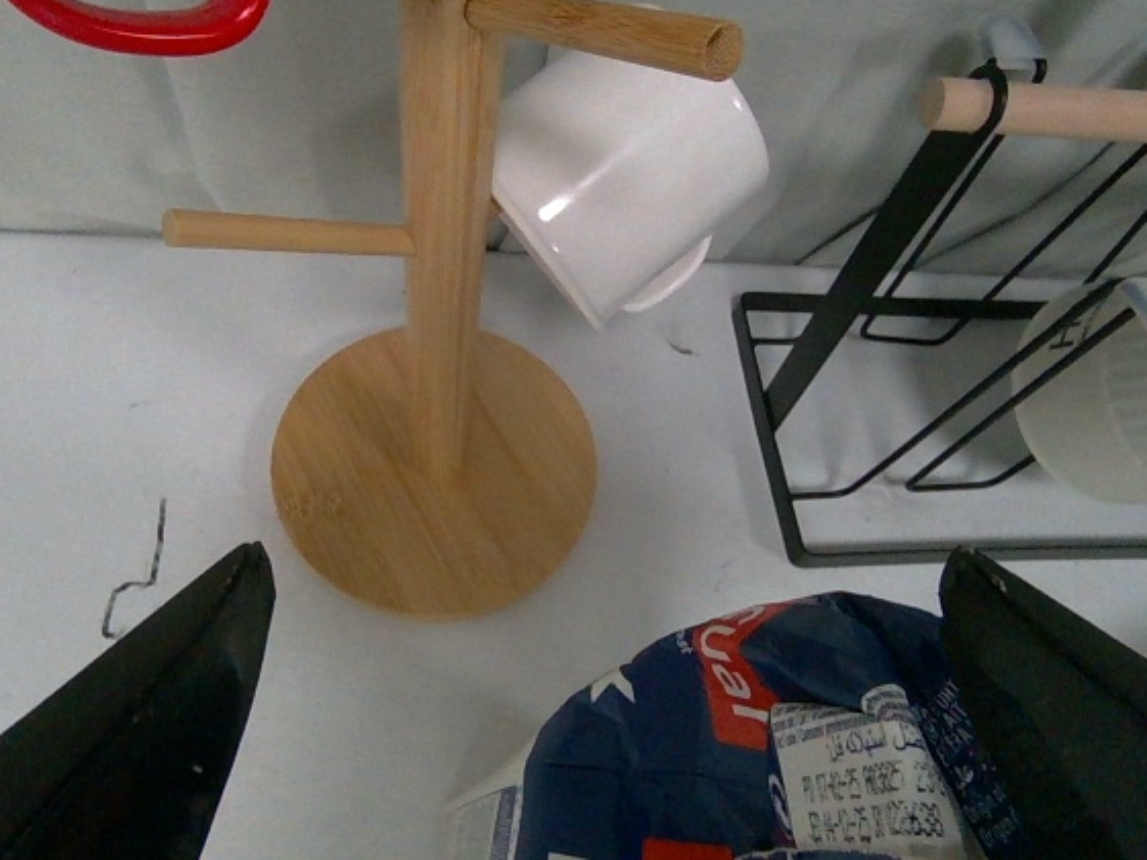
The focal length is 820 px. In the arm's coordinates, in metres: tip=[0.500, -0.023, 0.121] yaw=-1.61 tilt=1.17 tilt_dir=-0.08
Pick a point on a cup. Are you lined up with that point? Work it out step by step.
Cup: at (624, 160)
Spot straight below the gripper: (466, 819)
Offset right in the image ~ 0.022 m
Offset up in the image ~ 0.127 m
Image right, in the arm's axes = (cos(yaw), sin(yaw)) = (cos(-1.61), sin(-1.61)) = (-0.039, -0.999)
Image up, in the arm's axes = (-sin(yaw), cos(yaw)) = (0.999, -0.039)
Move = offset right * image right + offset up * image up = 0.022 * (-0.039, -0.999) + 0.127 * (0.999, -0.039) = (0.126, -0.027) m
Goal = tip + move = (0.500, -0.023) + (0.126, -0.027) = (0.626, -0.050) m
Length of the move = sqrt(0.126**2 + (-0.027)**2) = 0.129 m
Lined up (within 0.02 m)? 0.129 >= 0.02, so no
